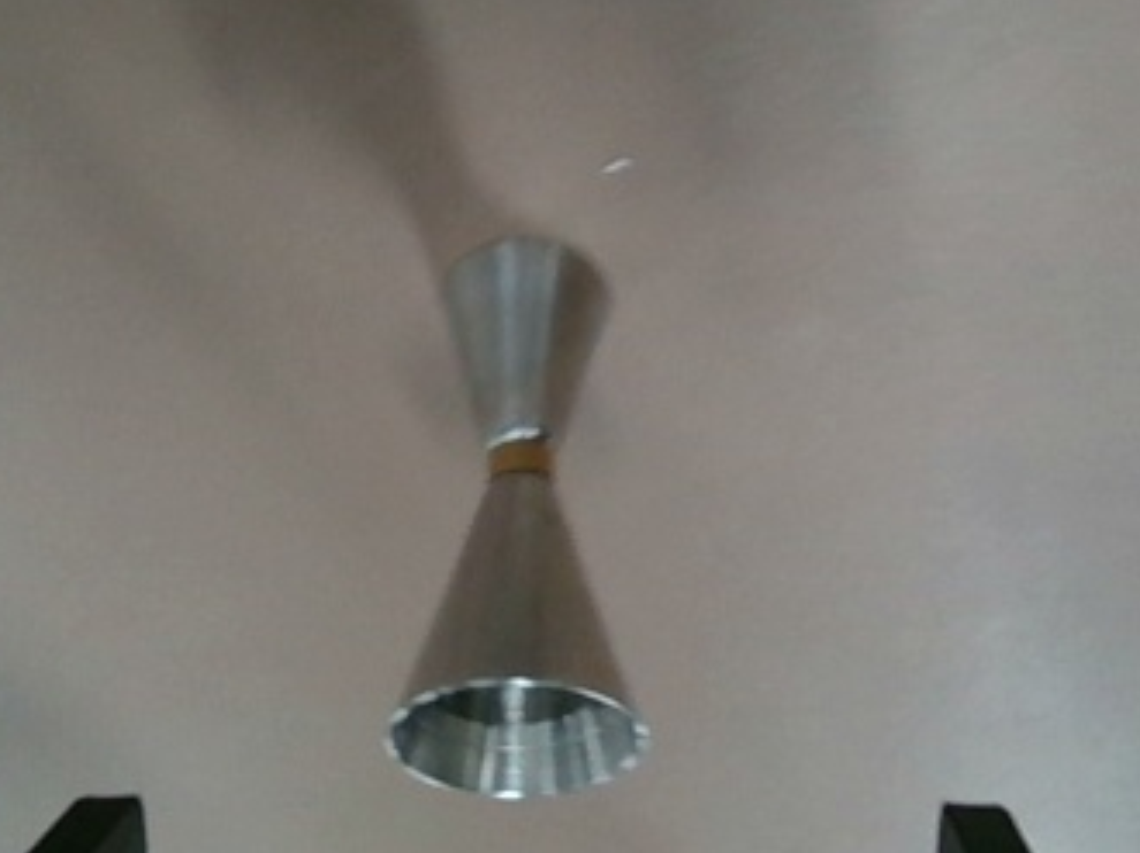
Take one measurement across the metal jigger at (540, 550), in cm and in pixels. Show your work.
Physical size ≈ 12.3 cm
Opposite edges: (509, 799), (578, 254)
Size in the image = √((578 − 509)² + (799 − 254)²) = 549 px
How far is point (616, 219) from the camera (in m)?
0.304
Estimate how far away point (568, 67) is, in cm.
27.2
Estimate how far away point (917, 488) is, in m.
0.383
